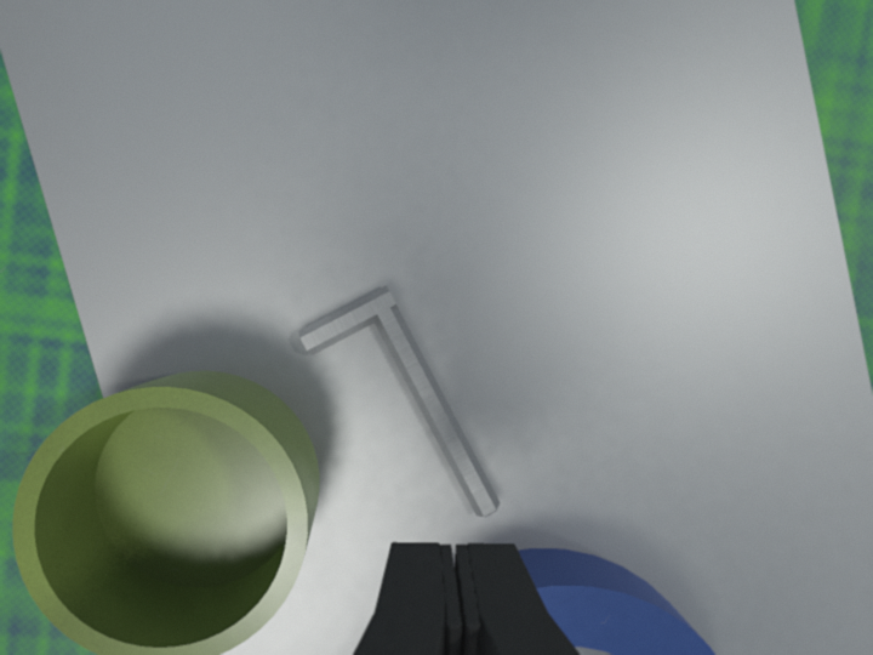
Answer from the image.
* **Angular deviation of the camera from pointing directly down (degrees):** 6
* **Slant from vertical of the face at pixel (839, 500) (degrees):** 90
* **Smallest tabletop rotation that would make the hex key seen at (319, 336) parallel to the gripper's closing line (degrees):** 61
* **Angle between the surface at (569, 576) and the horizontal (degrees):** 90
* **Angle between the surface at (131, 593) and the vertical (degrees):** 1
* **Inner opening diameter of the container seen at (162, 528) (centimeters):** 5.6
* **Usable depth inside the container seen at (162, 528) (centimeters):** 2.9
